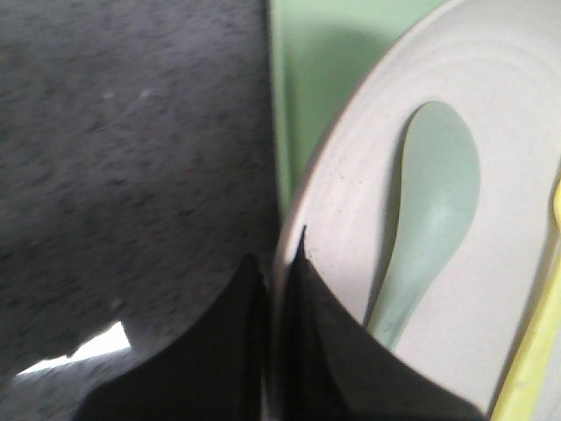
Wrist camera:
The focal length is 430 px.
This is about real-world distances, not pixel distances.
How far is the spot at pixel (x=521, y=105) away from the spot at pixel (x=263, y=256)?
Answer:
distance from the spot at pixel (x=521, y=105) to the spot at pixel (x=263, y=256) is roughly 5 inches
Is the spot at pixel (x=260, y=218) nearer than 3.7 inches to the camera or not? Return a boolean.
Answer:
false
How far is the spot at pixel (x=260, y=218) away from the spot at pixel (x=150, y=202)?
Answer:
The real-world distance between the spot at pixel (x=260, y=218) and the spot at pixel (x=150, y=202) is approximately 2 inches.
What's the range from the camera to the spot at pixel (x=243, y=175)?
Answer:
The picture puts the spot at pixel (x=243, y=175) at a depth of 9 inches.
Tell me the distance between the camera and the spot at pixel (x=453, y=279).
Answer:
The camera sees the spot at pixel (x=453, y=279) at a depth of 7 inches.
More than 4 inches between the camera and the spot at pixel (x=263, y=256)? Return a boolean.
Answer:
true
Say how far the spot at pixel (x=453, y=279) is from the spot at pixel (x=199, y=219).
Answer:
From the spot at pixel (x=453, y=279) to the spot at pixel (x=199, y=219) it is 5 inches.
Give me the range from the camera to the spot at pixel (x=150, y=202).
Answer:
The picture puts the spot at pixel (x=150, y=202) at a depth of 8 inches.
